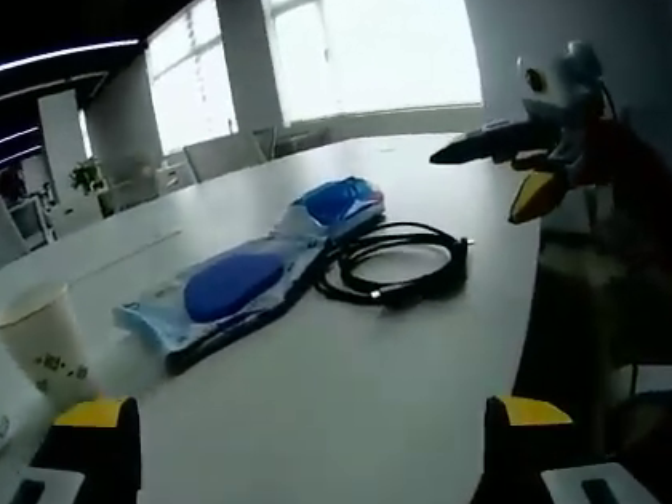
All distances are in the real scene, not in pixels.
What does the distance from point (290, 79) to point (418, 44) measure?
49.30 inches

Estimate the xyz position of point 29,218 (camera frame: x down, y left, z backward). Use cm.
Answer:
(-24.1, 231.7, -177.6)

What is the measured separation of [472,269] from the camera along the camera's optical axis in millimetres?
294

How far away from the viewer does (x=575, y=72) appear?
0.21m

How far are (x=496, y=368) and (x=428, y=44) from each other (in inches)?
96.26

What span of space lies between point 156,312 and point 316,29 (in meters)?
2.90

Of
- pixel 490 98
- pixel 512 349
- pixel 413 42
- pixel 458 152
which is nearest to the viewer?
pixel 512 349

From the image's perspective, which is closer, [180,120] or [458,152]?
[458,152]

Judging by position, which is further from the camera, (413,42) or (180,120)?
(180,120)

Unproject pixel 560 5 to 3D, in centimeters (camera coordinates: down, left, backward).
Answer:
(-144.7, -137.0, -127.0)

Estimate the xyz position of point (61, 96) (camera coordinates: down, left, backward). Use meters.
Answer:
(-2.593, 4.568, -3.828)

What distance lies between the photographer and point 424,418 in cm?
15.8

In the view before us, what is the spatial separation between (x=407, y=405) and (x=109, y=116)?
6.40 m

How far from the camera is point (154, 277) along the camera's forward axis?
15.52 inches

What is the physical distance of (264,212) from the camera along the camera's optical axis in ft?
1.97

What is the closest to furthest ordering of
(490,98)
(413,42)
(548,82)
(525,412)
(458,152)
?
(525,412), (548,82), (458,152), (490,98), (413,42)

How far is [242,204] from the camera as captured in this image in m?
0.71

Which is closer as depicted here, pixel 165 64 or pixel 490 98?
pixel 490 98

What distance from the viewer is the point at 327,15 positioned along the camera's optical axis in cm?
230.9

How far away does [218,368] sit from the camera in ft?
0.72

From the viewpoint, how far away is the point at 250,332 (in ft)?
0.84

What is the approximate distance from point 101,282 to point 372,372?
1.369 ft

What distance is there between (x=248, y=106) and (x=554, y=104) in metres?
3.31
